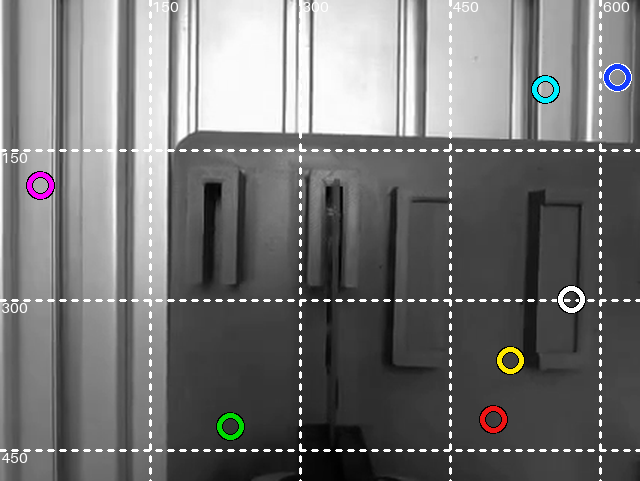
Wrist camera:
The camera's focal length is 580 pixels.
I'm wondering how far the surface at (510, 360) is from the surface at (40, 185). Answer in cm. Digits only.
17.1

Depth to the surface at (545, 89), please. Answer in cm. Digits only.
21.0

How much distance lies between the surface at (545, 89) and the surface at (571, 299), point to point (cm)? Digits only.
7.4

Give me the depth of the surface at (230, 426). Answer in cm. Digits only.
19.0

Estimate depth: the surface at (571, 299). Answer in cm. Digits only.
19.1

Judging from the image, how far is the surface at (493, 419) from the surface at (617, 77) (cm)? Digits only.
12.7

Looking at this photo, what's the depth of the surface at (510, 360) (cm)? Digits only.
19.7

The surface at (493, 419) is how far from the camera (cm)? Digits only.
19.6

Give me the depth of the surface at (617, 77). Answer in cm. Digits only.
21.2

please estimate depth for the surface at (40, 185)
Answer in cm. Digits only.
19.6

